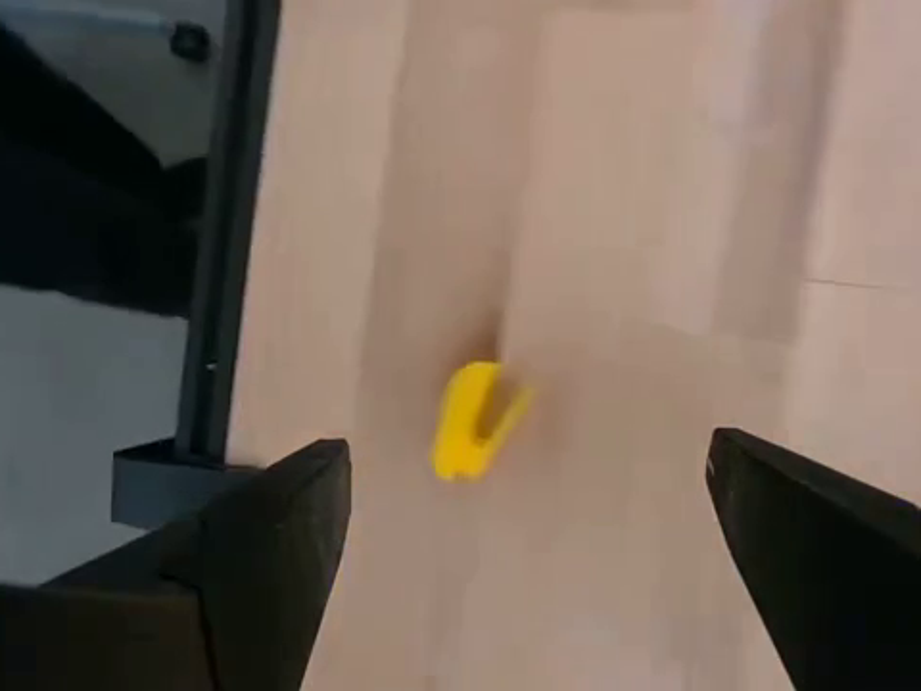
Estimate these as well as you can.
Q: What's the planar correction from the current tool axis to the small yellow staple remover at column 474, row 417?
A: left by 0.008 metres; down by 0.031 metres
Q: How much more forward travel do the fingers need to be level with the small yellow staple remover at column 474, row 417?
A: 0.076 metres
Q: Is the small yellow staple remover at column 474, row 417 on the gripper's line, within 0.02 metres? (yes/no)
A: no
